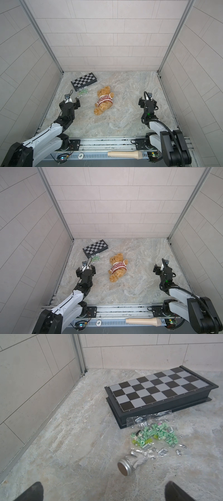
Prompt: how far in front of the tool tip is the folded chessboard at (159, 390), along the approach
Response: 25.0 centimetres

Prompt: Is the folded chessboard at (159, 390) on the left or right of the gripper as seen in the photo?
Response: Right

